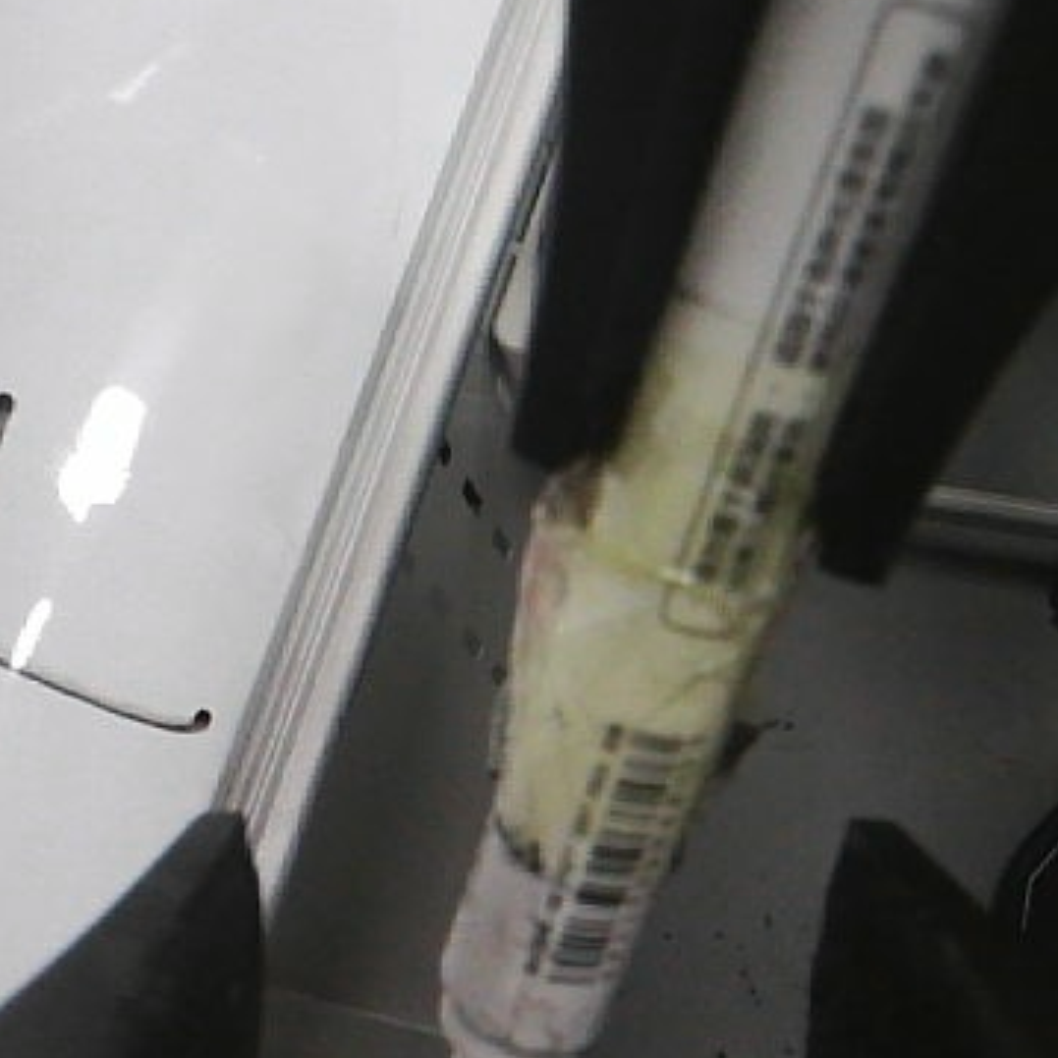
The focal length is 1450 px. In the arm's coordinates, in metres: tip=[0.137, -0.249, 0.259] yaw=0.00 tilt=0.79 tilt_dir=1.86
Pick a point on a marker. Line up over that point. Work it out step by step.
Marker: pixel (676, 567)
Where the gripper would land: (536, 920)
Error right in the picture ≈ 0.016 m
Error up in the picture ≈ 0.017 m
Picture right, in the arm's axes = (cos(yaw), sin(yaw)) = (cos(0.00), sin(0.00)) = (1.000, 0.000)
Picture up, in the arm's axes = (-sin(yaw), cos(yaw)) = (0.000, 1.000)
Move = error right × picture right + error up × picture up = 0.016 × (1.000, 0.000) + 0.017 × (0.000, 1.000) = (0.016, 0.017) m
Goal = tip + move = (0.137, -0.249) + (0.016, 0.017) = (0.153, -0.232) m
Distance to move = √(0.016² + 0.017²) = 0.023 m
Already lined up (within 0.02 m)? 0.023 ≥ 0.02, so no
